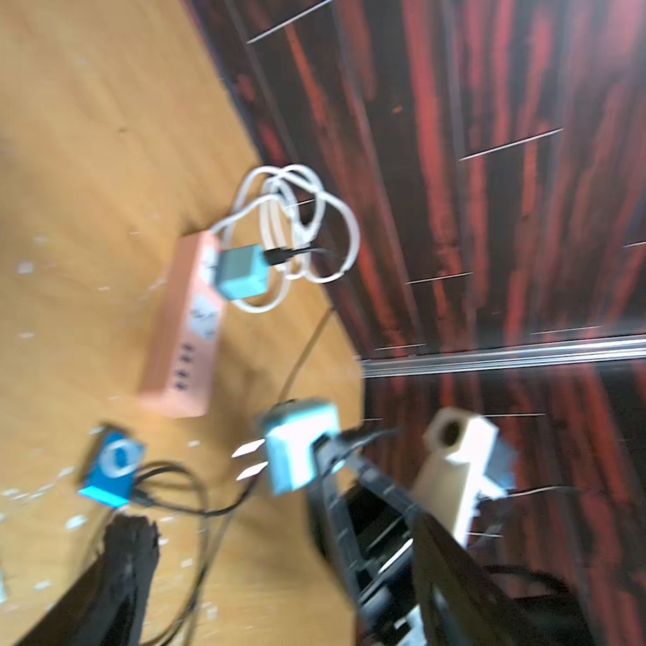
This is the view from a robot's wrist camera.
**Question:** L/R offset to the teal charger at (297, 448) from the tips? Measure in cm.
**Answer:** 1.2 centimeters right

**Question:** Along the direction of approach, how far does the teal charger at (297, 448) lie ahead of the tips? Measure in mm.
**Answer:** 83 millimeters

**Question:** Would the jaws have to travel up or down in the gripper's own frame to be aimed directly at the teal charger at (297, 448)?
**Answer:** down

